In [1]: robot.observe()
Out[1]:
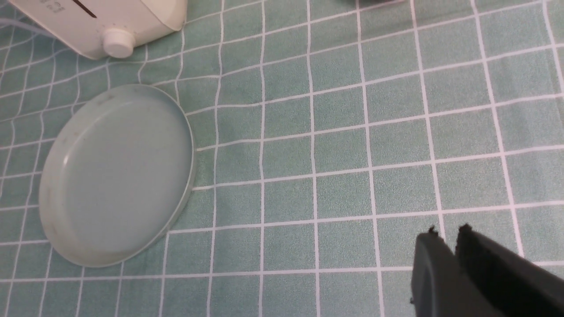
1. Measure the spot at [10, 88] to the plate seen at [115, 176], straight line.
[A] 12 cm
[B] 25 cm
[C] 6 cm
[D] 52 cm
B
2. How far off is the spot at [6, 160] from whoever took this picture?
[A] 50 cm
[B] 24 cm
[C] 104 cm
A
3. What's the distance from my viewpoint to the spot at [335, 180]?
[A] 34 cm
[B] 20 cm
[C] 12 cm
A
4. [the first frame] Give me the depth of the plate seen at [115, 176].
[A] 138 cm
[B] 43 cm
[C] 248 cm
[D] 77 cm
B
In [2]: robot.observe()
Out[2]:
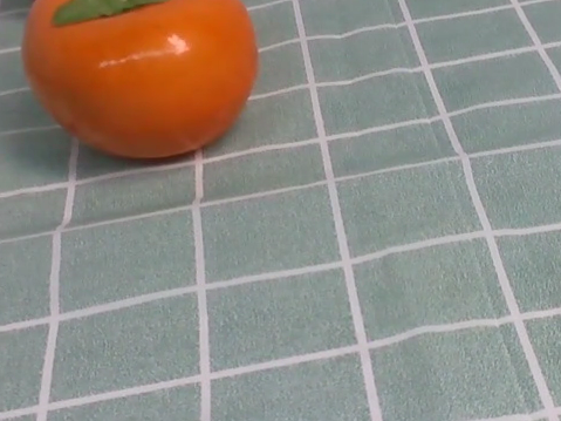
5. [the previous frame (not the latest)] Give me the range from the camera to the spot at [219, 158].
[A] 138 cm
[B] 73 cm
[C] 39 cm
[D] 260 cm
C
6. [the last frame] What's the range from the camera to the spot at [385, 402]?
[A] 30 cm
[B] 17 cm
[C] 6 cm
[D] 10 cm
A
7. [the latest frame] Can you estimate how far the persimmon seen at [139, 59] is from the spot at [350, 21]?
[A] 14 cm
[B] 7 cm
A
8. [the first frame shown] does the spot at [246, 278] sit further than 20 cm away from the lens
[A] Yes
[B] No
A
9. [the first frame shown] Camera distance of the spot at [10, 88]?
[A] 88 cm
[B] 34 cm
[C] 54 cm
C
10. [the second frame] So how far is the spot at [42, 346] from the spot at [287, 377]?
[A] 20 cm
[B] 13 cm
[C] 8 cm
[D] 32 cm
C
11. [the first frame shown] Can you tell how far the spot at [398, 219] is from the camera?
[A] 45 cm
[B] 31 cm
B
